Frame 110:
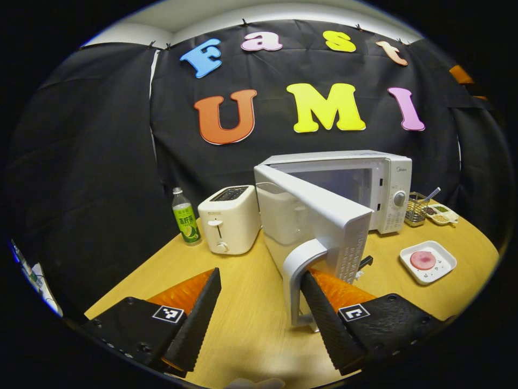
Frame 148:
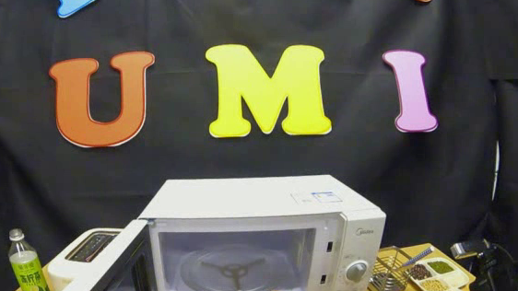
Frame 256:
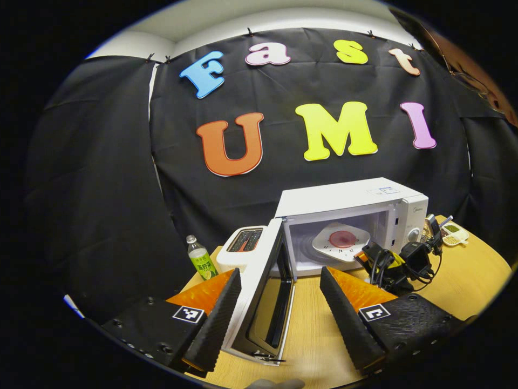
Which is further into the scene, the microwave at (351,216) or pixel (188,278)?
pixel (188,278)
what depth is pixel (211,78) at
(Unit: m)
roughly 0.632 m
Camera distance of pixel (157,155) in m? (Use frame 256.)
roughly 0.696 m
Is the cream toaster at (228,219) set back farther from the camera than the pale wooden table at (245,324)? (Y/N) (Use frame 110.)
Y
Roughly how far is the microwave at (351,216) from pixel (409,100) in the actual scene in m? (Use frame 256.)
roughly 0.808 m
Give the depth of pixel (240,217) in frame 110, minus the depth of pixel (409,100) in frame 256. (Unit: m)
-0.074 m
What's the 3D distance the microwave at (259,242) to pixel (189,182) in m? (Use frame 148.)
roughly 0.223 m
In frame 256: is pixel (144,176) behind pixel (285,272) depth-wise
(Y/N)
Y
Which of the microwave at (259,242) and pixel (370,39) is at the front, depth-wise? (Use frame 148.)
the microwave at (259,242)
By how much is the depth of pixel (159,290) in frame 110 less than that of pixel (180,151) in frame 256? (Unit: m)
0.414 m
